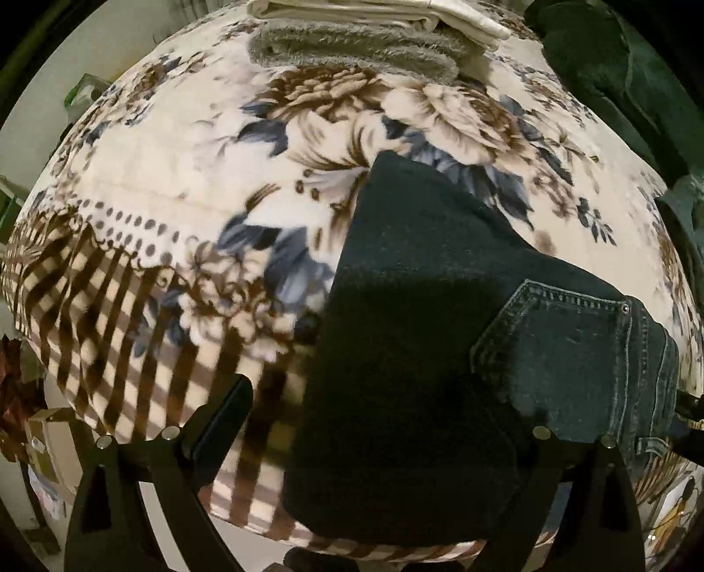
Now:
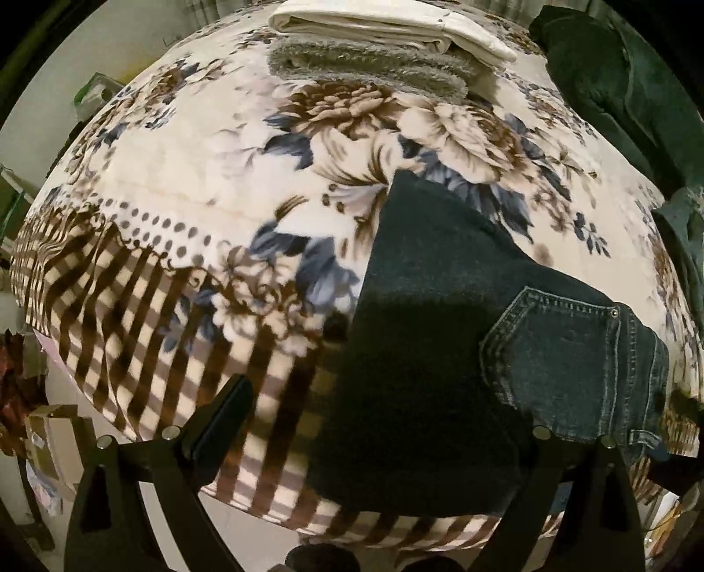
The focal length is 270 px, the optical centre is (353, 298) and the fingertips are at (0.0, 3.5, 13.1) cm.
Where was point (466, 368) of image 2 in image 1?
[459, 364]
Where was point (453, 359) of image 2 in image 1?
[444, 354]
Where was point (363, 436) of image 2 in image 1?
[343, 439]
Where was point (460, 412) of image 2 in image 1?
[452, 411]
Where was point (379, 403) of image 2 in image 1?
[361, 402]
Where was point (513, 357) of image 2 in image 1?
[511, 357]
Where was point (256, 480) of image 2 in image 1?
[231, 492]
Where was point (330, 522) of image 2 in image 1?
[311, 537]
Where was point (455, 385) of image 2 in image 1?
[447, 382]
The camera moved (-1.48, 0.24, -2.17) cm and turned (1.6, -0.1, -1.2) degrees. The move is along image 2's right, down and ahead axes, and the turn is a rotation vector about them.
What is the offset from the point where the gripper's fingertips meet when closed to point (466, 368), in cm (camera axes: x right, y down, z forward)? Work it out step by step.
Match in image 1: (459, 364)
Lens distortion: small
Corrected for the turn = (459, 364) rotated by (-1.6, 0.1, 1.2) degrees = (459, 374)
Disparity in x = 459 − 466 = -7 px, too small to triangulate
Estimated depth ≈ 15.8 cm
Right of the camera ≈ 7.2 cm
Down from the camera ≈ 4.5 cm
Offset = (right, down, depth) − fingertips = (7.2, 4.5, 15.8) − (0.0, 3.5, 13.1) = (7.2, 1.0, 2.7) cm
Between the fingers? no
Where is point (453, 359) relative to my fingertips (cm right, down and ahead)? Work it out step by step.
Match in image 1: (444, 354)
Lens distortion: small
Corrected for the turn = (444, 354) rotated by (-1.6, 0.1, 1.2) degrees = (444, 364)
Disparity in x = 444 − 453 = -9 px, too small to triangulate
Estimated depth ≈ 16.1 cm
Right of the camera ≈ 6.4 cm
Down from the camera ≈ 3.9 cm
Offset = (right, down, depth) − fingertips = (6.4, 3.9, 16.1) − (0.0, 3.5, 13.1) = (6.4, 0.4, 3.0) cm
Between the fingers? no
